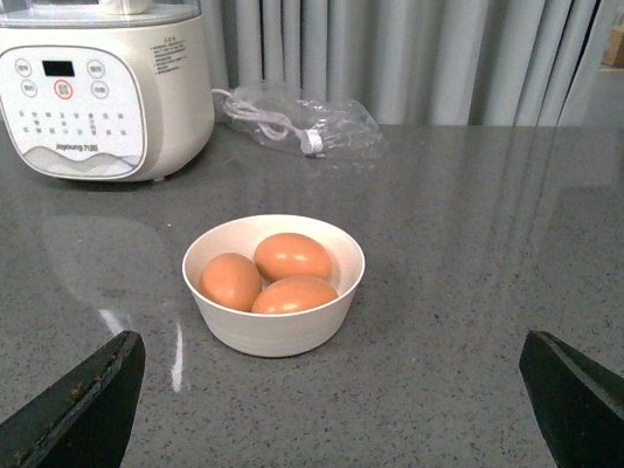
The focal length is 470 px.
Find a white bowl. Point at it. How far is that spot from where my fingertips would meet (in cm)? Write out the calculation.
Where the fingertips would meet: at (322, 344), depth ≈ 10.0 cm
White bowl: at (299, 332), depth ≈ 27.5 cm
Forward = object depth - fingertip depth = 27.5 - 10.0 = 17.5 cm
Right of the fingertips ≈ 0.0 cm
Down from the fingertips ≈ 3.2 cm
Straight-line distance = sqrt(forward^2 + right^2 + down^2) = sqrt(17.5^2 + 0.0^2 + 3.2^2) = 17.8 cm
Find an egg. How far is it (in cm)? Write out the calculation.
Pixel: (297, 293)
Edges: (255, 300), (331, 287)
Span in pixels = sqrt((331 - 255)^2 + (300 - 287)^2) = 77 px
Actual span ≈ 4.8 cm
Distance from the camera = focal length * actual span / span in pixels = 470 * 4.8 / 77 = 29.3 cm
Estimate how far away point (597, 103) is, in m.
0.693
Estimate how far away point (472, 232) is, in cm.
42.8
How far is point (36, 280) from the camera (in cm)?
36.9
